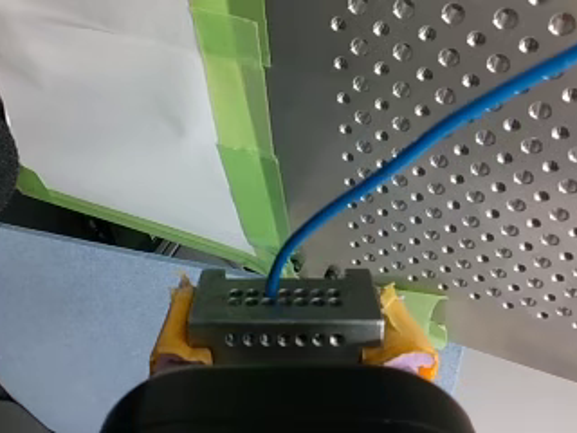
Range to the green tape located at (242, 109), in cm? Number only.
32.6

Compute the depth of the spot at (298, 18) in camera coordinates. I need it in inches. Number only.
10.3

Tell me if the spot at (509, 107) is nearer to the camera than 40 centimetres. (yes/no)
yes

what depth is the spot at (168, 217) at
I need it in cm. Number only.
47.3

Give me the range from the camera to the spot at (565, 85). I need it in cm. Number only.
23.0

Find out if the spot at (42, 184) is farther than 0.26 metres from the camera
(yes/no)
yes

